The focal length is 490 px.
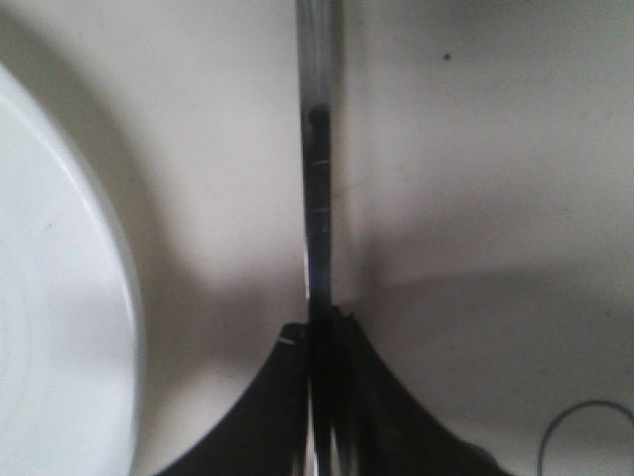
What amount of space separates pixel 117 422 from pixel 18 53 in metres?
0.097

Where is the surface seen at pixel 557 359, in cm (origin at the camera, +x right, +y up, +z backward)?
(6.0, -3.3, -12.1)

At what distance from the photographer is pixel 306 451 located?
110 millimetres

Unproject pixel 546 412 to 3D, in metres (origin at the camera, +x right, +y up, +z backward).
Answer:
(0.058, -0.046, -0.123)

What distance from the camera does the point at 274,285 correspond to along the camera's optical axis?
0.412 feet

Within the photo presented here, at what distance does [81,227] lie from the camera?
0.118m

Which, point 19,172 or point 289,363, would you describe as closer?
point 289,363

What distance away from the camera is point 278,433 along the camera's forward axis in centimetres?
7.1

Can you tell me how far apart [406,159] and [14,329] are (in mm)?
112

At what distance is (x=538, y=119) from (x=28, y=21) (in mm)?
126

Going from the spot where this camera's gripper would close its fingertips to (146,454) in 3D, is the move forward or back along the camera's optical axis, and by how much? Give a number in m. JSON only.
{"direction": "forward", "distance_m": 0.019}

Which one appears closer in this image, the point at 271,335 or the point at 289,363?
the point at 289,363

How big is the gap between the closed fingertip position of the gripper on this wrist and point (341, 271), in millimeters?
22

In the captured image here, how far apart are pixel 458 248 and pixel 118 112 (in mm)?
91

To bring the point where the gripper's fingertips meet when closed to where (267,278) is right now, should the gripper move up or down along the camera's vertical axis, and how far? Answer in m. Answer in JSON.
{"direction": "up", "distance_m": 0.019}

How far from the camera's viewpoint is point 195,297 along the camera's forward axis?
0.128 m

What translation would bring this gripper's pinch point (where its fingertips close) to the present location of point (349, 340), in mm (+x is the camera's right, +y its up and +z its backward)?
(4, 8, 15)

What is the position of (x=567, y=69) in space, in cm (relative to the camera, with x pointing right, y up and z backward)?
(5.8, 3.6, -11.2)

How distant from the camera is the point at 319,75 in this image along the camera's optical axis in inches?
4.54

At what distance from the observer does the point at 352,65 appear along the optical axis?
0.382 feet

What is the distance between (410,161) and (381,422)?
6.5 cm

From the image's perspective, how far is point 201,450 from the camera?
0.067 m

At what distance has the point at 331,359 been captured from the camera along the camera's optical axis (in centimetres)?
11.6

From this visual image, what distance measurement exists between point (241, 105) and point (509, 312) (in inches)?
3.28
